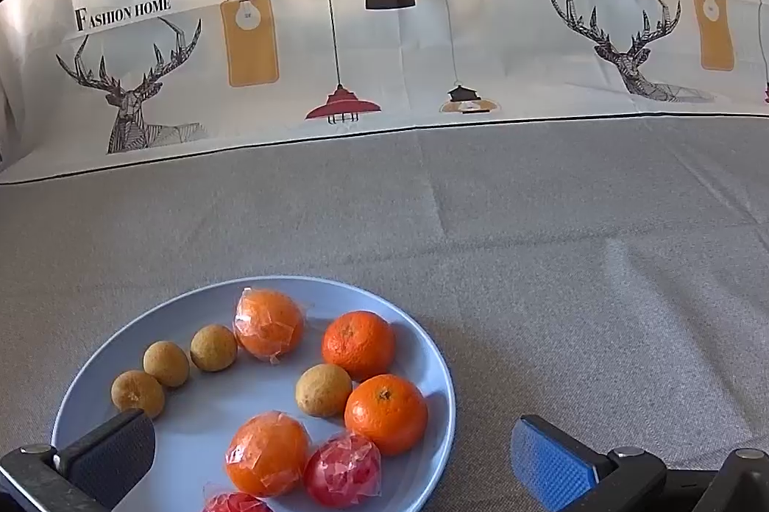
From the camera's point of view, which is nearer: the plastic-wrapped orange at (271, 322) or the deer at (132, 133)?
Answer: The plastic-wrapped orange
In this image, is the plastic-wrapped orange at (271, 322) narrower than 86 mm?
Answer: Yes
How much distance separates the camera from the blue plate at (201, 416), in millimeters?
Answer: 281 mm
